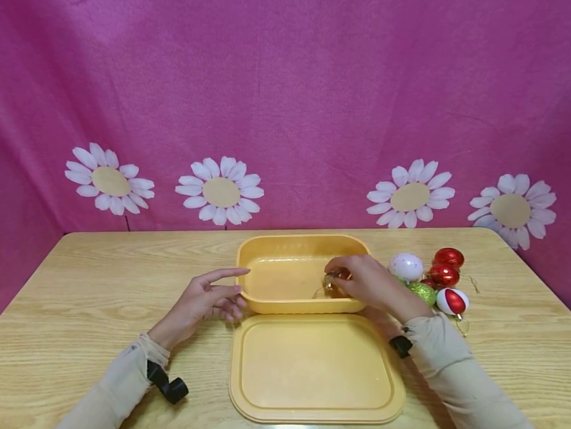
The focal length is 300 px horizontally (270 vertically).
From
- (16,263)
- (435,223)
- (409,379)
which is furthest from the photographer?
(435,223)

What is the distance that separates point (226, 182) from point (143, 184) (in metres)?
0.166

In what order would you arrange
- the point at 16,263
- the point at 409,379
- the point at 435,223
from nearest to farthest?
the point at 409,379, the point at 16,263, the point at 435,223

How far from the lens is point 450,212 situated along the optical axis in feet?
2.276

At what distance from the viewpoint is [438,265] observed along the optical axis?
58.5 centimetres

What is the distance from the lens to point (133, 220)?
0.652m

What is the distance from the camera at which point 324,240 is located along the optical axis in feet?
2.041

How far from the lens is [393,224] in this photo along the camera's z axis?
705 millimetres

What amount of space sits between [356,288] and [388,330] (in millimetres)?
106

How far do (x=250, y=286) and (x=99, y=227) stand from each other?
39.5 cm

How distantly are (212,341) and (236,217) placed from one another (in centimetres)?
29.3

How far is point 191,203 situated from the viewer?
638 mm

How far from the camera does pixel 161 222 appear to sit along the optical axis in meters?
0.665

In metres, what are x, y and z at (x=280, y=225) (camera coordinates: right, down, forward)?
(-0.013, 0.028, 0.688)

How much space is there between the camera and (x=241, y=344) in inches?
18.21

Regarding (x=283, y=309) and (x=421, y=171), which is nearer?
(x=283, y=309)

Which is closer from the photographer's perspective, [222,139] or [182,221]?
[222,139]

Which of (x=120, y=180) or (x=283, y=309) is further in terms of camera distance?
(x=120, y=180)

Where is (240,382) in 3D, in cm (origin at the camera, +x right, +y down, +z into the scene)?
(-6.5, 26.7, 42.1)

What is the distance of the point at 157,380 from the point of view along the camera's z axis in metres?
0.372

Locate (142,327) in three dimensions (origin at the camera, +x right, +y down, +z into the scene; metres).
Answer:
(-0.244, 0.214, 0.485)

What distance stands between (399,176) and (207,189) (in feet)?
1.280

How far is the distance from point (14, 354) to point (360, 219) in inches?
27.23
